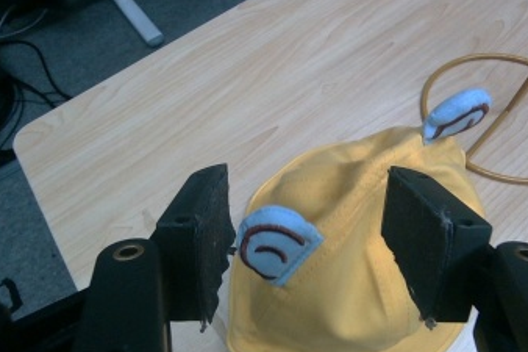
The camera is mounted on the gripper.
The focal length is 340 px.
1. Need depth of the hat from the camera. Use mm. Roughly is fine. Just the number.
177
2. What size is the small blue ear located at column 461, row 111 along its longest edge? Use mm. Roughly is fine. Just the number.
38
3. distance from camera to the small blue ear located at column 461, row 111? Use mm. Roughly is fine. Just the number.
171
